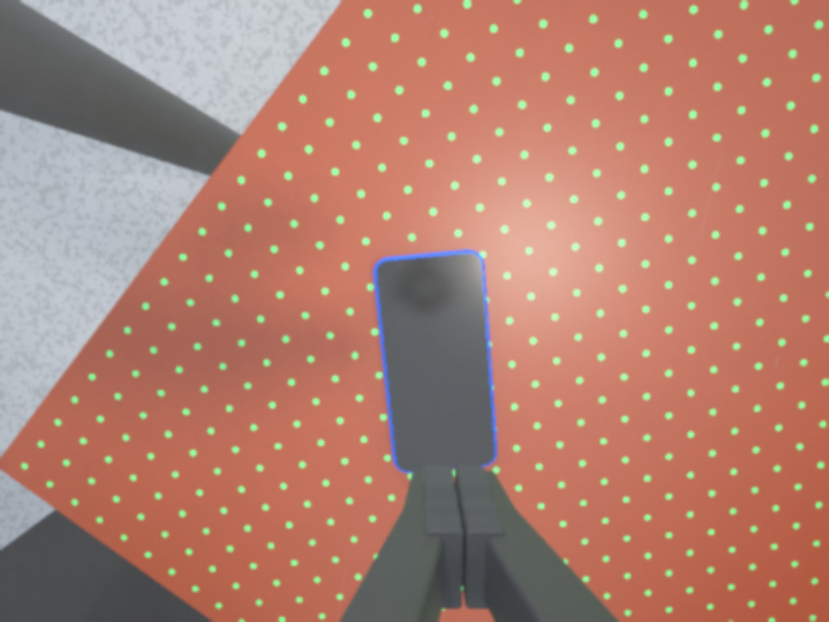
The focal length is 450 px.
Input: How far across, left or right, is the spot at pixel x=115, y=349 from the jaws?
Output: Left 8.3 in.
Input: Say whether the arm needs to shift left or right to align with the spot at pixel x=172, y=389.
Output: Left.
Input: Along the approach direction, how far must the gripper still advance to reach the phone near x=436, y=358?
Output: ~7.0 in.
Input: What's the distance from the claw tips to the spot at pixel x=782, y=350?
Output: ~11.8 in.
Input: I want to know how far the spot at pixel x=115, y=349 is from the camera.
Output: ~12.0 in.
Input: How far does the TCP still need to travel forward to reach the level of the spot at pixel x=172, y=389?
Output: ~7.4 in.
